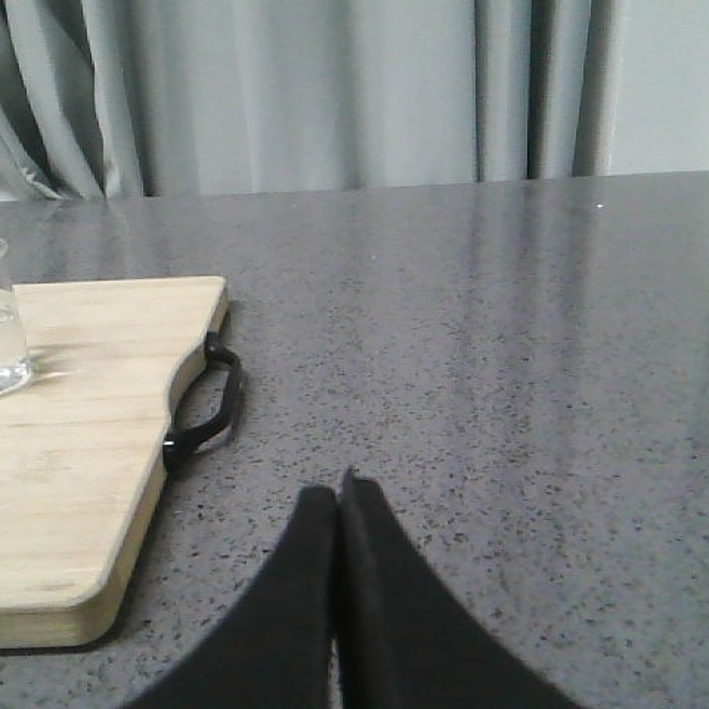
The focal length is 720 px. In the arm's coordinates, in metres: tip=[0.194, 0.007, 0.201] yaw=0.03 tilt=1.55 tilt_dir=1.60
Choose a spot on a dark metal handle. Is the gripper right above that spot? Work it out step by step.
Dark metal handle: at (180, 443)
Spot straight below the gripper: below the picture
Gap right in the picture ≈ -0.068 m
Gap up in the picture ≈ 0.154 m
Picture right, in the arm's axes = (cos(yaw), sin(yaw)) = (cos(0.03), sin(0.03)) = (1.000, 0.030)
Picture up, in the arm's axes = (-sin(yaw), cos(yaw)) = (-0.030, 1.000)
Move = gap right × picture right + gap up × picture up = -0.068 × (1.000, 0.030) + 0.154 × (-0.030, 1.000) = (-0.073, 0.152) m
Goal = tip + move = (0.194, 0.007) + (-0.073, 0.152) = (0.121, 0.159) m
Distance to move = √((-0.073)² + 0.152²) = 0.169 m
Lined up (within 0.02 m)? 0.169 ≥ 0.02, so no
